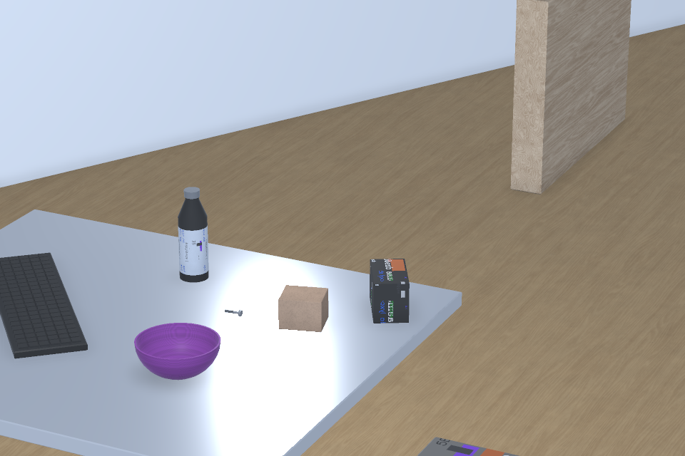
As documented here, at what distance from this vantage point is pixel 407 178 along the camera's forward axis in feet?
21.339

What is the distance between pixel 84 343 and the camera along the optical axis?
376.4cm

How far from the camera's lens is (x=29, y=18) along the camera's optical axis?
6.312 m

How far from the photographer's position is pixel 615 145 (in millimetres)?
6777

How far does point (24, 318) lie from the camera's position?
12.649 ft

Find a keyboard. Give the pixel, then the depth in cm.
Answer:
[37,308], 390.1 cm

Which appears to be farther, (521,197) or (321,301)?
(521,197)

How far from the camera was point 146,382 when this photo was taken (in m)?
3.649

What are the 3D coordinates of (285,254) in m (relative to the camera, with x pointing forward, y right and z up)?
(5.948, -0.161, -0.075)

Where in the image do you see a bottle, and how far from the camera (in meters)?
(193, 238), 4.013 meters

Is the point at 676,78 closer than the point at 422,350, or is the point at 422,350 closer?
the point at 422,350

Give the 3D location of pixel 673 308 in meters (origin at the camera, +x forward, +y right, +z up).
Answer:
(5.608, 0.872, -0.213)

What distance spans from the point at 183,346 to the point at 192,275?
0.329 metres

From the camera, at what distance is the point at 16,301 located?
12.880ft

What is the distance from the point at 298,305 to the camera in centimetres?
382.7

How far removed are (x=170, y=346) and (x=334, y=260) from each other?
7.216 ft

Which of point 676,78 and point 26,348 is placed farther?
point 676,78

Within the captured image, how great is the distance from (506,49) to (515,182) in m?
1.222

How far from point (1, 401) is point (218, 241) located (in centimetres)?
247.4
